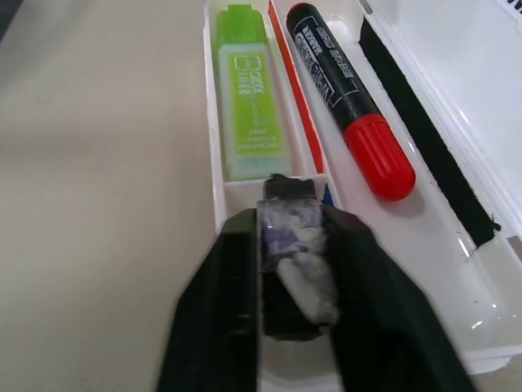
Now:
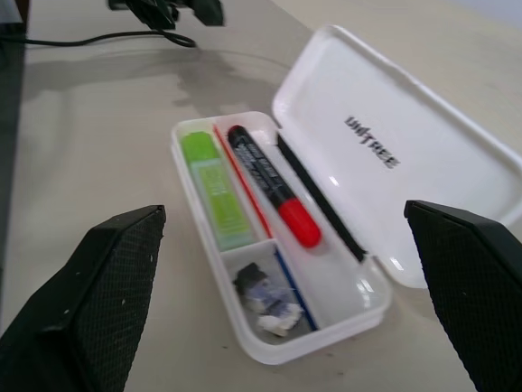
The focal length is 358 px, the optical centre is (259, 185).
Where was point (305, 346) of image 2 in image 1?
hidden
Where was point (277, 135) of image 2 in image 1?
[364, 22]
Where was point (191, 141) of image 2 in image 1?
[228, 16]
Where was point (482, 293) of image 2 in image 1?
on the gripper
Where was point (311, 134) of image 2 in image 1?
[422, 18]
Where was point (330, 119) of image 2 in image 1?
out of view
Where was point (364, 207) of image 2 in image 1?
[505, 144]
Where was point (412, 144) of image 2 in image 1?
out of view
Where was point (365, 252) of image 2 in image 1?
[497, 227]
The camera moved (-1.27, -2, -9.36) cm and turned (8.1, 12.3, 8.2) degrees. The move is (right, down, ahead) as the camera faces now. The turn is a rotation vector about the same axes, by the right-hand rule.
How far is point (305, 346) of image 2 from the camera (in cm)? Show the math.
Match in image 1: hidden, so can't triangulate
Estimated depth ≈ 17.5 cm
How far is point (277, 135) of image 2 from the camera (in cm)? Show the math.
Match in image 1: (364, 22)
Lens distortion: small
With the camera's turn undone = (364, 22) rotated by (-8.1, -12.3, -8.2) degrees = (263, 77)
Disparity in y = 77 - 135 = -58 px
Pixels from centre = 77 - 185 = -108 px
Depth = (focal length · move down - pixels from centre · move ahead) / disparity = (358 · (-2) - (-108) · (-9.36)) / (-58) = (-716 - 1010.88) / (-58) = -1726.88 / (-58) = 29.8 cm
